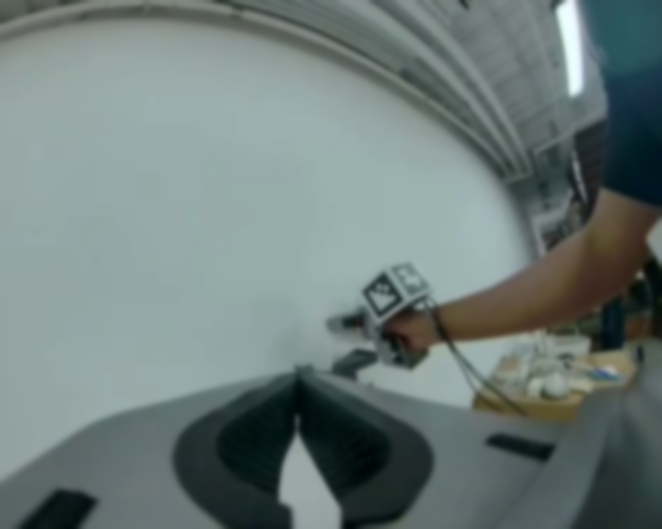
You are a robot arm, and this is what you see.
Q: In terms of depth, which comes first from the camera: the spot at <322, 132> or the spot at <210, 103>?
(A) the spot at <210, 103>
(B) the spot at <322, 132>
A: A
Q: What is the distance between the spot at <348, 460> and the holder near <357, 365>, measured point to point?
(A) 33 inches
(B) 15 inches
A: B
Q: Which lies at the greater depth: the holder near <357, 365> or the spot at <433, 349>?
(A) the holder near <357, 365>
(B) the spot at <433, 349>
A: B
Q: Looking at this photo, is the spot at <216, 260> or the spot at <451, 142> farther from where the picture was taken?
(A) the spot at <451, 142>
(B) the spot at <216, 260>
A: A
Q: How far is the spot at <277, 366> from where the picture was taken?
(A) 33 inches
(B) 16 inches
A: B
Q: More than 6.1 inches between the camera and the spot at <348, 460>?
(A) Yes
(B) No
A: B
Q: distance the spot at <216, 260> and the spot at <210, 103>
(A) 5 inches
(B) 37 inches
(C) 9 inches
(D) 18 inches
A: D
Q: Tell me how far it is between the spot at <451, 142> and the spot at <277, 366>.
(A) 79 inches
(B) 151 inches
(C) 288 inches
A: A
